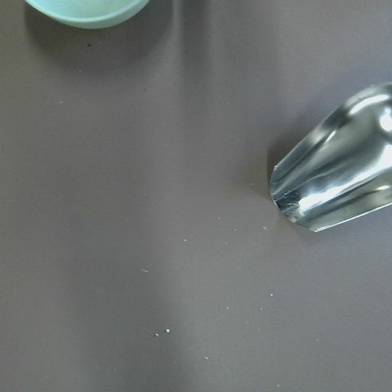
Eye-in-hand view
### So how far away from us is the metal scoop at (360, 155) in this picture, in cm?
Around 32.4 cm.

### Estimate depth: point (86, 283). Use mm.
Around 351 mm.

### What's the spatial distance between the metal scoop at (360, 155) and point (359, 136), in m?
Around 0.016 m.

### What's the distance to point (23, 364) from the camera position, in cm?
Around 35.2 cm.

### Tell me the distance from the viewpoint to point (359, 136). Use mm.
Around 323 mm.

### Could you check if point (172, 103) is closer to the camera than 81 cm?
Yes.

